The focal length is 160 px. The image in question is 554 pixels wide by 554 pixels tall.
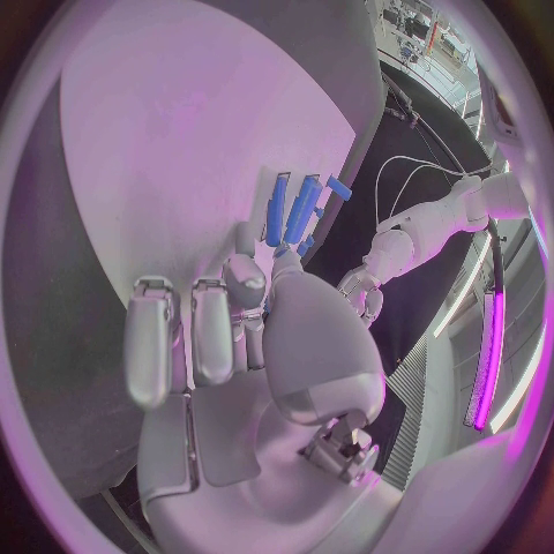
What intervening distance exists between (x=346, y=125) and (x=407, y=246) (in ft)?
0.835

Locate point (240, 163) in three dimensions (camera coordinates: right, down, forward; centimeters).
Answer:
(-1.9, -5.6, 8.5)

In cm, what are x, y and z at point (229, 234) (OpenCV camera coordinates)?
(-3.2, -2.6, 11.5)

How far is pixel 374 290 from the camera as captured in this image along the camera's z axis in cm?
34.0

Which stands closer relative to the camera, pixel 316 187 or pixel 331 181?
pixel 316 187

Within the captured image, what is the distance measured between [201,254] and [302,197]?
10.4cm

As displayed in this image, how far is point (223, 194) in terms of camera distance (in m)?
0.089

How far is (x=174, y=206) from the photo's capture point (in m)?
0.067

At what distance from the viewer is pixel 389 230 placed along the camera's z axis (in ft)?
1.027

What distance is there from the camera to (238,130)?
7.0cm

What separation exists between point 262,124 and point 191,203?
0.058 metres

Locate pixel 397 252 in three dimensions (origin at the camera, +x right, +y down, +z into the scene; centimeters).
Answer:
(29.1, -4.5, 28.8)

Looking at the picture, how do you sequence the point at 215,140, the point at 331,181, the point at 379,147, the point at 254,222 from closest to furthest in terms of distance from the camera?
the point at 215,140, the point at 254,222, the point at 331,181, the point at 379,147

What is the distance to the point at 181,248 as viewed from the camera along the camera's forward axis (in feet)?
0.279

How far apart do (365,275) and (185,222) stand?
405 mm

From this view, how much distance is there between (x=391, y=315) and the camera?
85.3 centimetres

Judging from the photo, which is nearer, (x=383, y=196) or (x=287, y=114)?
(x=287, y=114)

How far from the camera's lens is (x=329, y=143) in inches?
6.43

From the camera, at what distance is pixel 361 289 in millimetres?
367

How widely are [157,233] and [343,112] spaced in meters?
0.230

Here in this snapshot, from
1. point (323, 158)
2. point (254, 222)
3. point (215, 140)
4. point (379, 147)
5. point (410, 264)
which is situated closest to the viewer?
point (215, 140)

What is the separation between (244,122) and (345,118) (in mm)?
187

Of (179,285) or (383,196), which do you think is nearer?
(179,285)
